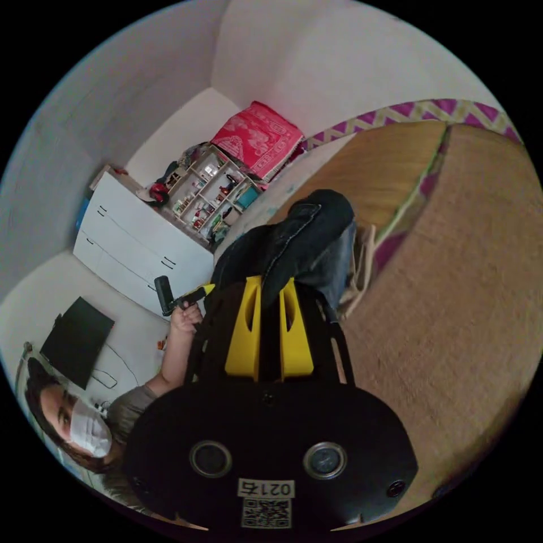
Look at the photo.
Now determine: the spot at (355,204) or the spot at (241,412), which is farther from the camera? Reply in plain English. Of the spot at (355,204) and the spot at (241,412), the one farther from the camera is the spot at (355,204).
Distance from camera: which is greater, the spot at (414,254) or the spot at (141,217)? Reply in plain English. In this photo, of the spot at (414,254) and the spot at (141,217), the more distant one is the spot at (141,217).
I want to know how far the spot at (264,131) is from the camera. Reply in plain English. Seen from the camera, the spot at (264,131) lies at a depth of 1.75 meters.
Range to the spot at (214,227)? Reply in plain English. As far as I can tell, the spot at (214,227) is 2.42 meters from the camera.
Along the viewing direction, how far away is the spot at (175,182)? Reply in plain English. The depth at the spot at (175,182) is 1.90 meters.
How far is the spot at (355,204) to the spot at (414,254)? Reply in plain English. The spot at (355,204) and the spot at (414,254) are 0.38 meters apart.
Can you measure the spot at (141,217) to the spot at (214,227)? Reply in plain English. The real-world distance between the spot at (141,217) and the spot at (214,227) is approximately 1.13 meters.
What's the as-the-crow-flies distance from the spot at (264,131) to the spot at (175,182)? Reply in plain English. The 3D distance between the spot at (264,131) and the spot at (175,182) comes to 1.52 meters.
